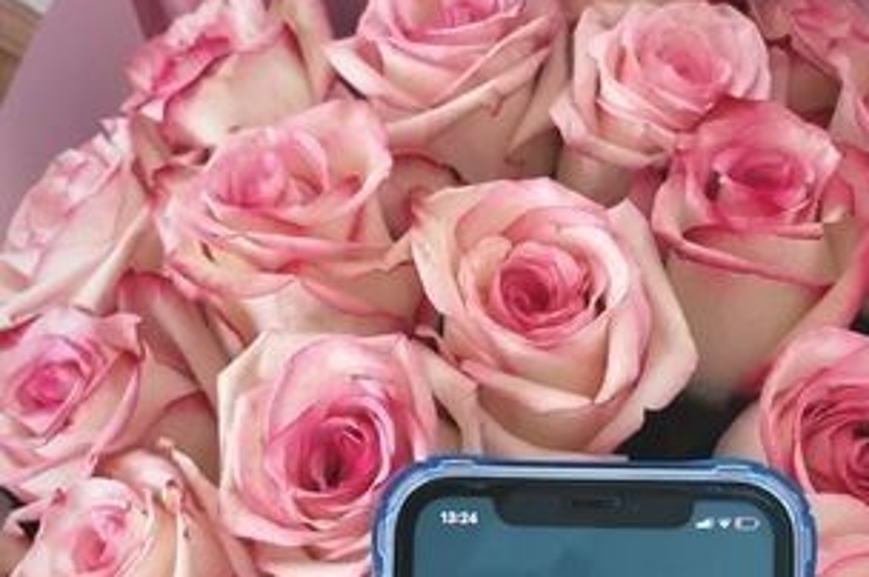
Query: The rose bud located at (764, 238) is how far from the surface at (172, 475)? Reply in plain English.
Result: Going straight from the surface at (172, 475) to the rose bud located at (764, 238) covers 123 mm.
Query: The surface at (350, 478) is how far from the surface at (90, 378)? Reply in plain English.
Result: Going straight from the surface at (90, 378) to the surface at (350, 478) covers 65 mm.
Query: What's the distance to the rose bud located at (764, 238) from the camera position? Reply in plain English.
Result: The rose bud located at (764, 238) appears at a camera distance of 563 mm.
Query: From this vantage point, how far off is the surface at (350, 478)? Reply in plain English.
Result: The image puts the surface at (350, 478) at a depth of 541 mm.
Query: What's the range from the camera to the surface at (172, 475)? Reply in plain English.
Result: The depth at the surface at (172, 475) is 555 mm.
